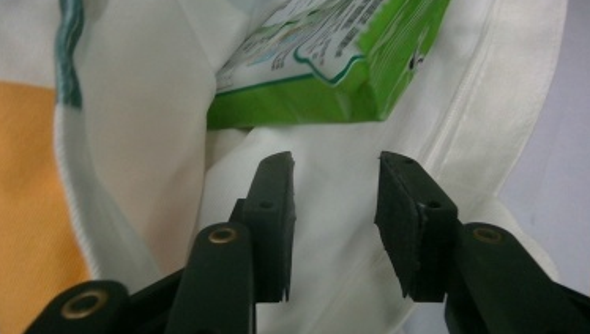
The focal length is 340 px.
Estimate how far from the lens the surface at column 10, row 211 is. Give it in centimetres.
11.8 centimetres

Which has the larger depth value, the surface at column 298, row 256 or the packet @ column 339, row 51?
The surface at column 298, row 256

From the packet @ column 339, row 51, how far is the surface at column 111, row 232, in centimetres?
7.8 centimetres

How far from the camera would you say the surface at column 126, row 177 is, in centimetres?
11.8 centimetres

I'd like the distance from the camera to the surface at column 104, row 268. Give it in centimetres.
8.4 centimetres

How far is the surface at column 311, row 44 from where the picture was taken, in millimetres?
109 millimetres

